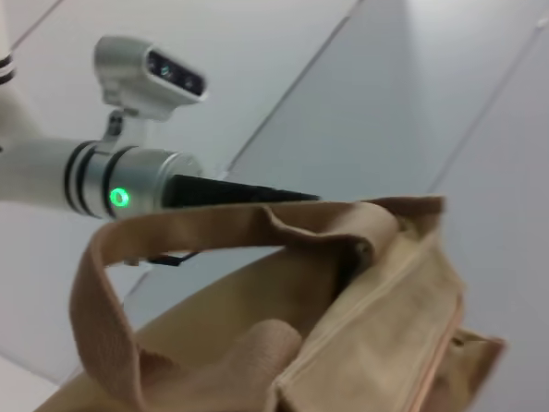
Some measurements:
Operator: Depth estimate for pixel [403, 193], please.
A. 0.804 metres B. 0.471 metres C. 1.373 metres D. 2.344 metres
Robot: A
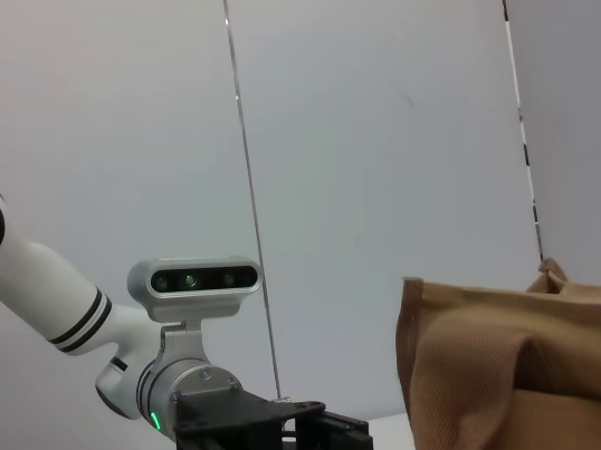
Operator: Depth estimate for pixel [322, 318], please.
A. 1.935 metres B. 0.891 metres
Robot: B
